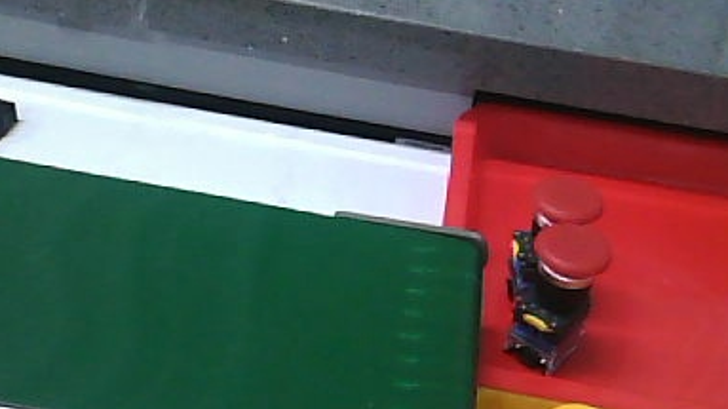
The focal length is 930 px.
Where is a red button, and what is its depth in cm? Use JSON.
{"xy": [569, 198], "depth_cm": 49.3}
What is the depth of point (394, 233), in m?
0.466
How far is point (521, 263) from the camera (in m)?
0.519
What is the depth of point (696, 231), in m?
0.606
